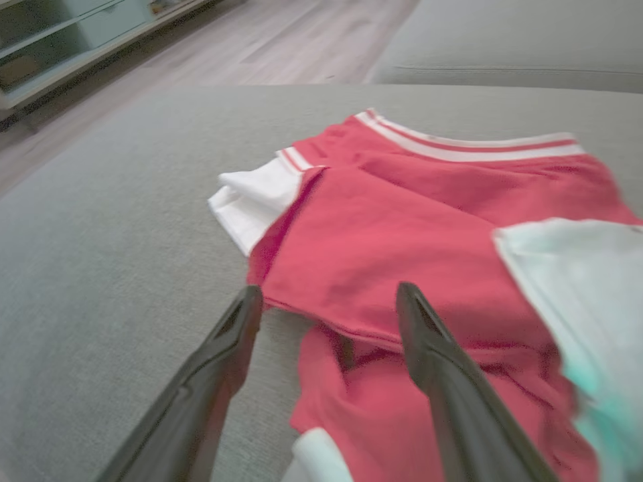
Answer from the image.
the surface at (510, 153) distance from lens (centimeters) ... 21
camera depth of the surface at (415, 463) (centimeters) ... 10
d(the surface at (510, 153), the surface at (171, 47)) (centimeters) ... 259
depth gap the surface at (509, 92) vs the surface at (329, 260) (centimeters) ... 18
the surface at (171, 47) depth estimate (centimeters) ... 223
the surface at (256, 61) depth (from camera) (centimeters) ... 171
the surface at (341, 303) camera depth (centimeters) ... 14
